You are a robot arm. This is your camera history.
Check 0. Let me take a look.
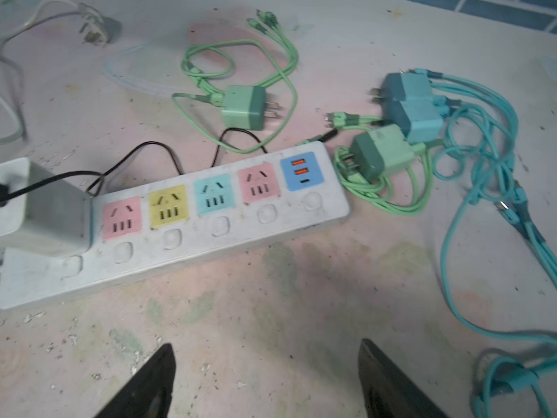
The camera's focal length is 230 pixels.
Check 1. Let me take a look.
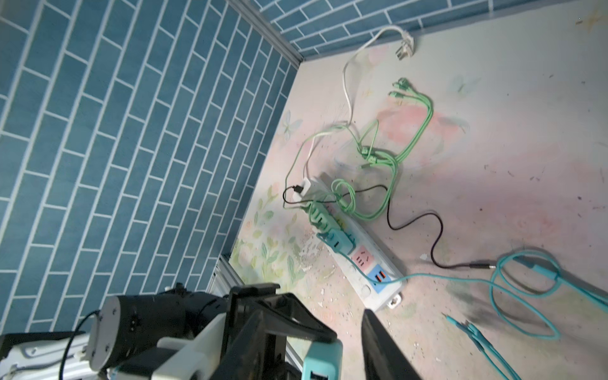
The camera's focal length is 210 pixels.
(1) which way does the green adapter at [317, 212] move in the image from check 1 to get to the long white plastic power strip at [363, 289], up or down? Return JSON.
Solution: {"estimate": "down"}
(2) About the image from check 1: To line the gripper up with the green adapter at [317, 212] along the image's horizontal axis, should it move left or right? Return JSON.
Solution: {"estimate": "right"}
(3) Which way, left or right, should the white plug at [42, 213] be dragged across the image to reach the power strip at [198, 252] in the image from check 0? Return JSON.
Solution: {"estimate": "right"}
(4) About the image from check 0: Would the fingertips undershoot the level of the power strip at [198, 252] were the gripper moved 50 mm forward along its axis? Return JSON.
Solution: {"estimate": true}
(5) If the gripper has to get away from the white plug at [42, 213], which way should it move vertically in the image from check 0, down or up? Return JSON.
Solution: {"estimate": "down"}
